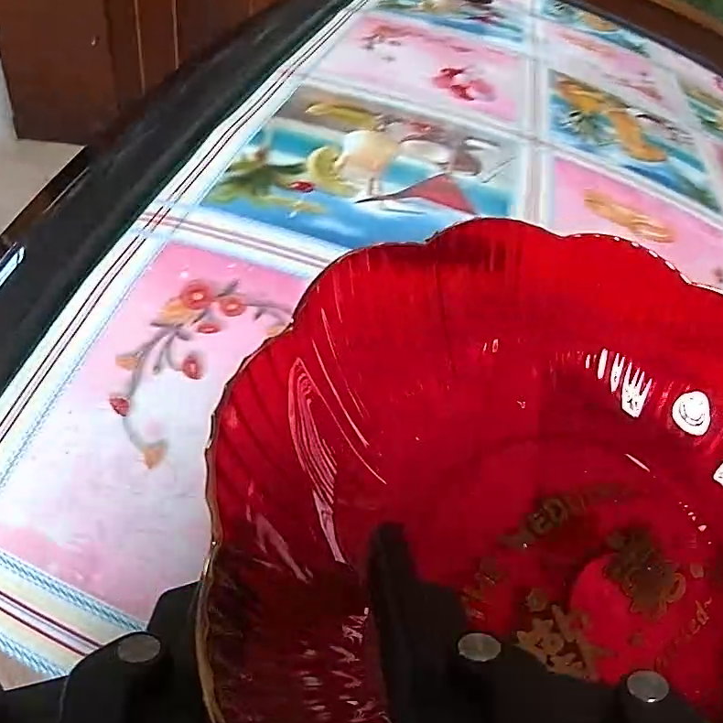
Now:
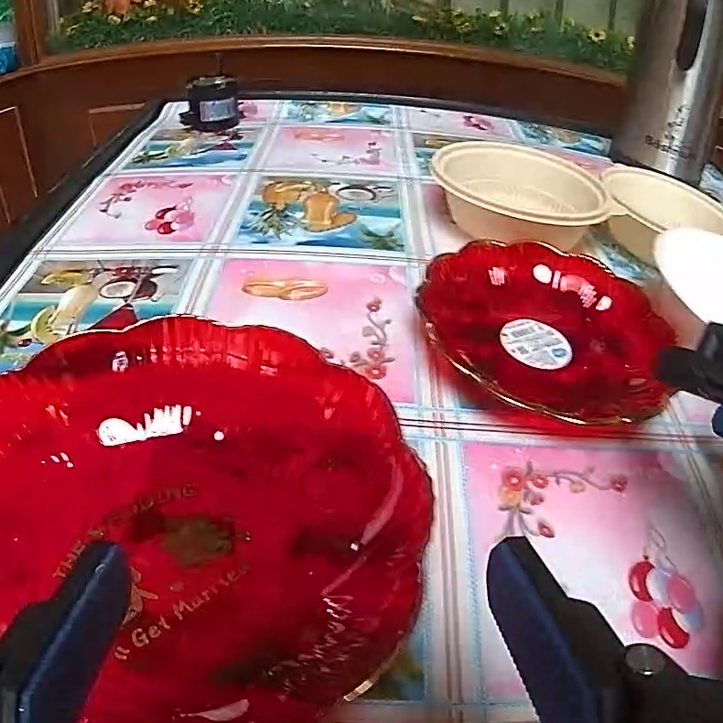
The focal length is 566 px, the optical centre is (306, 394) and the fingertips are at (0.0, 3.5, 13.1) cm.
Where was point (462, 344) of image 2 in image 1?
out of view
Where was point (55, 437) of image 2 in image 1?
[454, 355]
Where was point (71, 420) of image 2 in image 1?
[482, 342]
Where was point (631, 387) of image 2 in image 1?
out of view
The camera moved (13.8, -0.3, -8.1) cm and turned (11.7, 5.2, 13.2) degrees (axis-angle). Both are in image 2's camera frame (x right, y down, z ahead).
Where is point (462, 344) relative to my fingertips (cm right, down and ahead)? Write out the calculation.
Same point in image 1: out of view, so can't triangulate
Depth ≈ 30.3 cm
Right of the camera ≈ 8.6 cm
Down from the camera ≈ -2.8 cm
Offset = (right, down, depth) - fingertips = (8.6, -2.8, 30.3) - (0.0, 3.5, 13.1) = (8.6, -6.3, 17.2) cm
Is that point where the fingertips would close? no
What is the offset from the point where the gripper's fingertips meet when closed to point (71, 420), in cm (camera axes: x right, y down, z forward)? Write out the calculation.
Same point in image 1: (482, 342)
Lens distortion: large, but it has little effect on this depth
With the camera's turn undone = (482, 342) rotated by (-11.7, -5.2, -13.2) degrees = (424, 425)
Parallax in x = 424 - 71 = 353 px
Pixels from centre = 424 - 306 = 118 px
Depth = (focal length × move right - pixels from centre × move ahead) / parallax = (566 × 13.8 - 118 × (-8.1)) / 353 = (7810.8 - (-955.8)) / 353 = 8766.6 / 353 = 24.8 cm
Right of the camera ≈ -10.9 cm
Down from the camera ≈ 1.2 cm
Offset = (right, down, depth) - fingertips = (-10.9, 1.2, 24.8) - (0.0, 3.5, 13.1) = (-10.9, -2.3, 11.7) cm
Is that point where the fingertips would close? no
